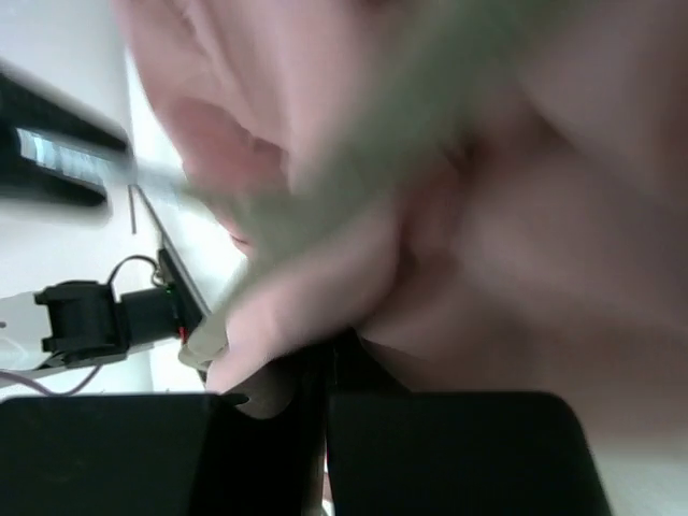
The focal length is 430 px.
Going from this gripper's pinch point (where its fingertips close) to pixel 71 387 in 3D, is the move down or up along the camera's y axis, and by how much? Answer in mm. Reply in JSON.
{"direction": "down", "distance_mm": 175}

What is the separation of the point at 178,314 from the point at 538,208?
458 mm

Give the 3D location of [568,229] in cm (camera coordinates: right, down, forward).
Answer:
(5.7, -0.8, 10.9)

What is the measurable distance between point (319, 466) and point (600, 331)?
0.09 meters

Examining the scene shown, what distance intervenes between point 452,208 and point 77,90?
654 millimetres

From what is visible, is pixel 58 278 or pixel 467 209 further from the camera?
pixel 58 278

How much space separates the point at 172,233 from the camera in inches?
19.83

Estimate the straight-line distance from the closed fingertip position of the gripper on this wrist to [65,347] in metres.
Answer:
0.38

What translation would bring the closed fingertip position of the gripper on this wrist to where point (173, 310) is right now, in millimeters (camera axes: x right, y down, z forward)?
(-194, 37, 340)

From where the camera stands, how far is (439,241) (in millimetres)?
125

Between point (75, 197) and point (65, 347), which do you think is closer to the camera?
point (75, 197)

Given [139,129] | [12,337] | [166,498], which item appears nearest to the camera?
[166,498]

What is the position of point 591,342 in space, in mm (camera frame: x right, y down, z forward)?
(64, 21, 110)

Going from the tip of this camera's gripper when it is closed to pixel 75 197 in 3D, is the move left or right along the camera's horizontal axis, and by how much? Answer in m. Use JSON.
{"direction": "left", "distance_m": 0.037}

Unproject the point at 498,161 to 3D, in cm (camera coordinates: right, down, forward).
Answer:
(4.1, -2.7, 11.4)

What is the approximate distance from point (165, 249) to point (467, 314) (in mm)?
510

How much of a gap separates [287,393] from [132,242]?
763mm

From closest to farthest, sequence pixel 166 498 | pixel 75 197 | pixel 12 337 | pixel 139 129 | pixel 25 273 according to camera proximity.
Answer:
1. pixel 166 498
2. pixel 75 197
3. pixel 12 337
4. pixel 139 129
5. pixel 25 273

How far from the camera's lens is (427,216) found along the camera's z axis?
122 mm

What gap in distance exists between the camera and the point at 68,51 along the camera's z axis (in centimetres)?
55.8

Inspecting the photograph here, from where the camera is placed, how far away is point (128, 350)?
0.47 m

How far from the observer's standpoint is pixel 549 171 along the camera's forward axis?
0.11m

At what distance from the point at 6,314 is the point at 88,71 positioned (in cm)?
37.2

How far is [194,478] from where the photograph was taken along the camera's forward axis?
0.03 meters

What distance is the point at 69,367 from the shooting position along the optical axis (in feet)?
1.44

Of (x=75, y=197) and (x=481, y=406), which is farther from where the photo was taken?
(x=75, y=197)

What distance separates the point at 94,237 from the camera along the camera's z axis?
0.70m
